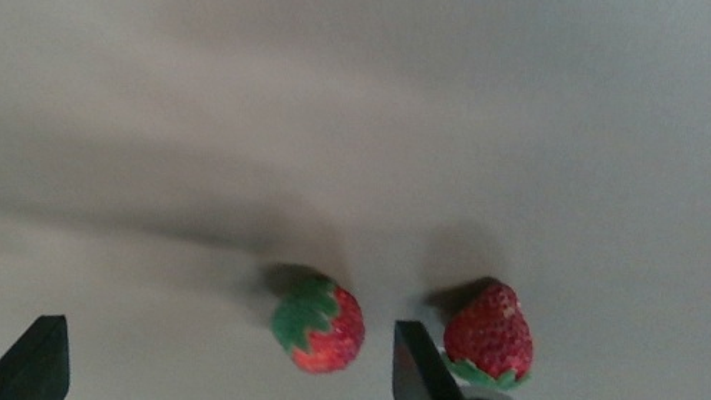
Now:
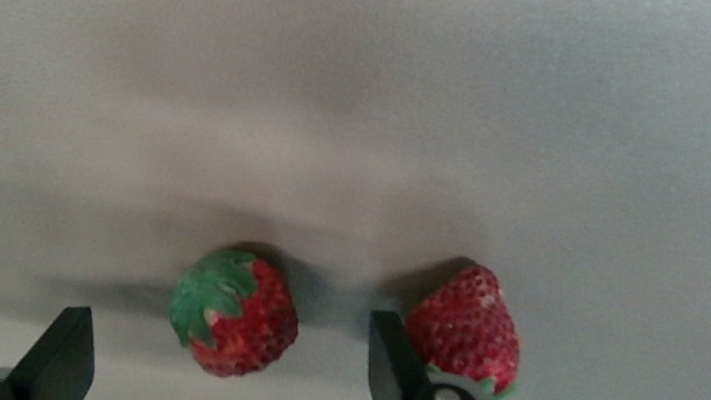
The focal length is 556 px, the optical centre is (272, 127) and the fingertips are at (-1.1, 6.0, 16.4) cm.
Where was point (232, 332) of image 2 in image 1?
[323, 343]
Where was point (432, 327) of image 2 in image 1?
[467, 333]
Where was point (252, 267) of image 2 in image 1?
[334, 295]
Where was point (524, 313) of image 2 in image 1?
[537, 316]
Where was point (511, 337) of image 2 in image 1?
[527, 339]
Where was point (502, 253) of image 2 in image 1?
[520, 273]
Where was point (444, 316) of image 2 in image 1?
[476, 324]
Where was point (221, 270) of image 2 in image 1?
[312, 298]
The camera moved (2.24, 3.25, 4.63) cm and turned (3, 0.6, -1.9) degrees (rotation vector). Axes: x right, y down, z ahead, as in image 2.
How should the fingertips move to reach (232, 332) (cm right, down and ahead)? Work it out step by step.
Match in image 1: (323, 343)
Lens distortion: small
Without the rotation = (323, 343) rotated by (-3, -0.6, 1.9) degrees = (310, 379)
Shift in x = 310 - 232 = 78 px
Pixels from centre = 310 - 272 = 38 px
Depth = (focal length * move right - pixels from centre * move ahead) / shift = (556 * 2.24 - 38 * 4.63) / 78 = (1245.44 - 175.94) / 78 = 1069.5 / 78 = 13.7 cm
Right of the camera = (x - centre x) * depth / focal length = (232 - 272) * 13.7 / 556 = -1.0 cm
Down from the camera = (y - centre y) * depth / focal length = (332 - 127) * 13.7 / 556 = 5.1 cm
From the fingertips = (right, down, depth) - fingertips = (-1.0, 5.1, 13.7) - (-1.1, 6.0, 16.4) = (0.1, -0.9, -2.7) cm
Between the fingers? maybe
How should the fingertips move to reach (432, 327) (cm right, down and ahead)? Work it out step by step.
Match in image 1: (467, 333)
Lens distortion: small
Without the rotation = (467, 333) rotated by (-3, -0.6, 1.9) degrees = (457, 372)
Shift in y = 372 - 327 = 45 px
Pixels from centre = 372 - 127 = 245 px
Depth = (focal length * move down - pixels from centre * move ahead) / shift = (556 * 3.25 - 245 * 4.63) / 45 = (1807 - 1134.35) / 45 = 672.65 / 45 = 14.9 cm
Right of the camera = (x - centre x) * depth / focal length = (432 - 272) * 14.9 / 556 = 4.3 cm
Down from the camera = (y - centre y) * depth / focal length = (327 - 127) * 14.9 / 556 = 5.4 cm
From the fingertips = (right, down, depth) - fingertips = (4.3, 5.4, 14.9) - (-1.1, 6.0, 16.4) = (5.4, -0.6, -1.5) cm
Between the fingers? no
